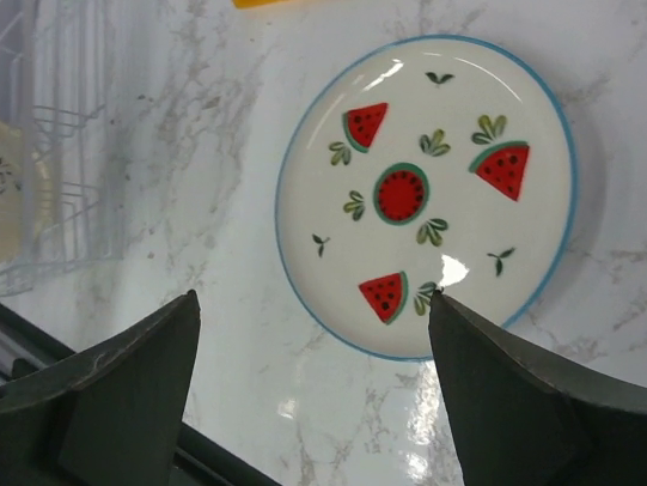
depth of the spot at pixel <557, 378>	0.081 m
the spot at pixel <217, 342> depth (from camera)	0.411 m
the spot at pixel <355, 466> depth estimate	0.319 m
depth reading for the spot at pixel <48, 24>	0.694 m
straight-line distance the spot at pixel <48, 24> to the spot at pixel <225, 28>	0.424 m
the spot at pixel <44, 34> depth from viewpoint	0.700 m
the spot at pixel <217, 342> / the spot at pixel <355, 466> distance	0.161 m
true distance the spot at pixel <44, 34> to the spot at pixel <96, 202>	0.340 m
